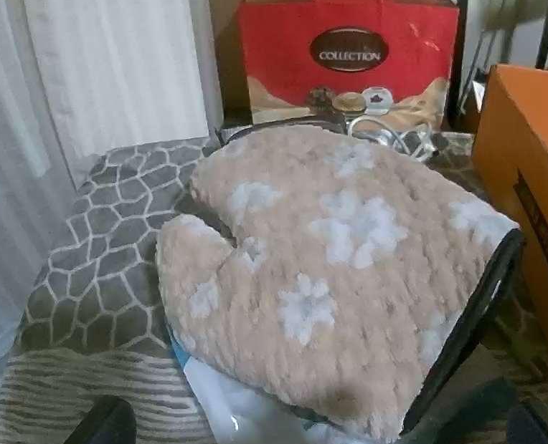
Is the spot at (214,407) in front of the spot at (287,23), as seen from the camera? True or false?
true
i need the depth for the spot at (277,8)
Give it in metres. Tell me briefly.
Estimated at 0.592 metres.
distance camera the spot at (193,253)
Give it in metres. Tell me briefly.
Looks like 0.242 metres.
